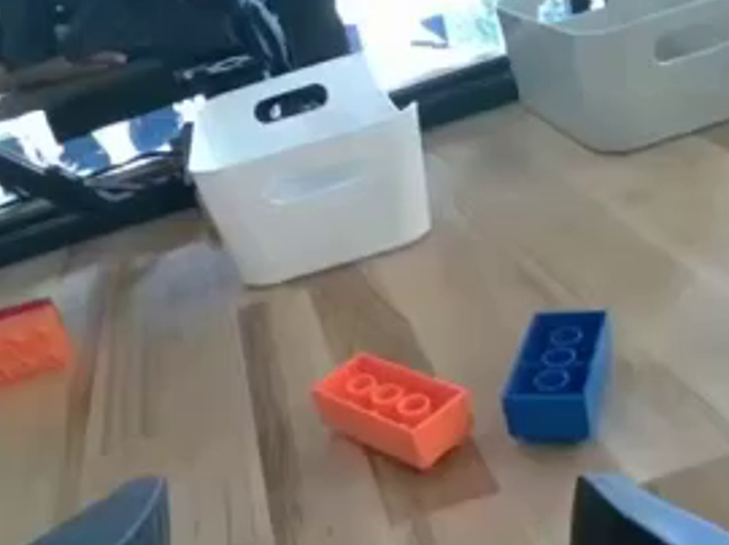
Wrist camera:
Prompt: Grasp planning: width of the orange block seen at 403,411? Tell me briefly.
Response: roughly 3.8 cm

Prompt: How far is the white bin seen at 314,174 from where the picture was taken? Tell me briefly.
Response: Somewhere near 50.5 cm.

